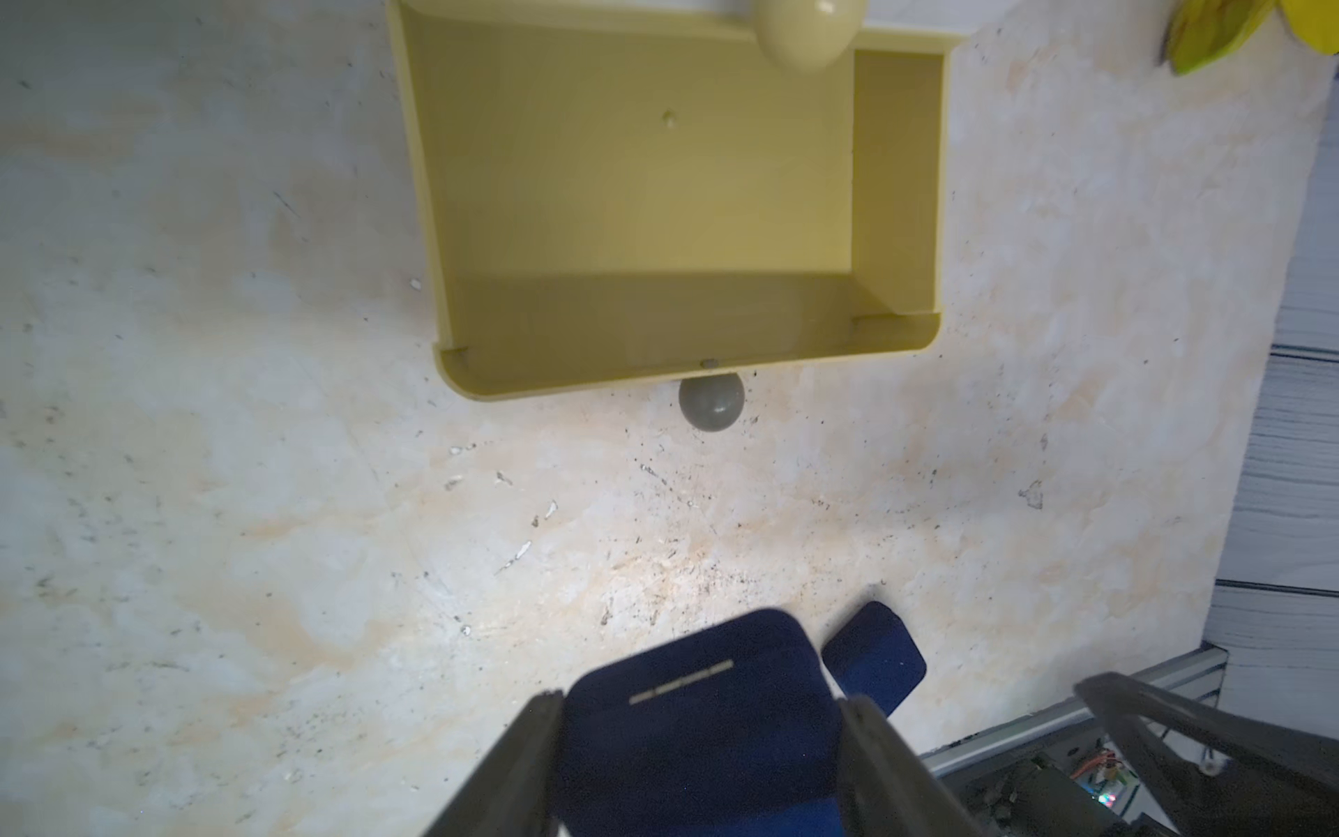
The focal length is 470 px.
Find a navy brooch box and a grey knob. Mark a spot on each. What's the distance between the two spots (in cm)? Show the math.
Navy brooch box: pixel (695, 695), depth ≈ 8.4 cm
Grey knob: pixel (713, 402), depth ≈ 19.4 cm
Difference across the image ≈ 5.9 cm
Depth difference = 19.4 - 8.4 = 11.0 cm
Distance = √(difference across the image² + depth difference²) = √(5.9² + 11.0²) = 12.5 cm
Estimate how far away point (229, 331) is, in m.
0.17
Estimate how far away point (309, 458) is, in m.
0.18
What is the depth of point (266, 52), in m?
0.16
